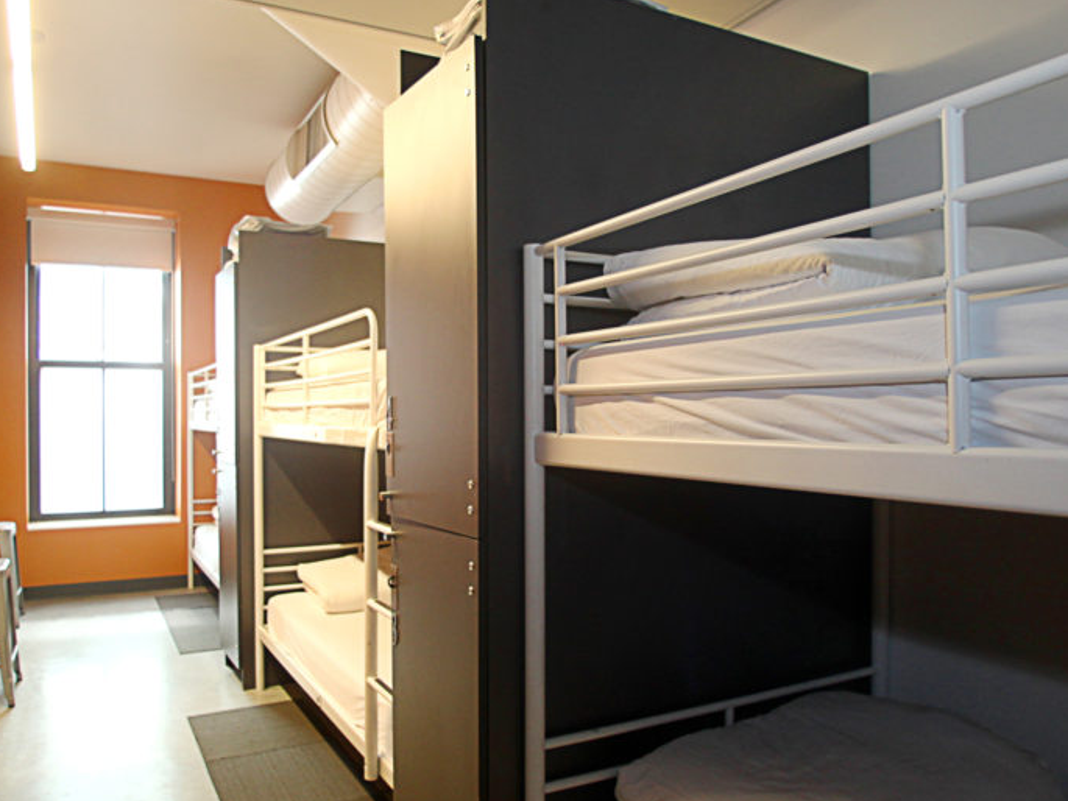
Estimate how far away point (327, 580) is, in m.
3.482
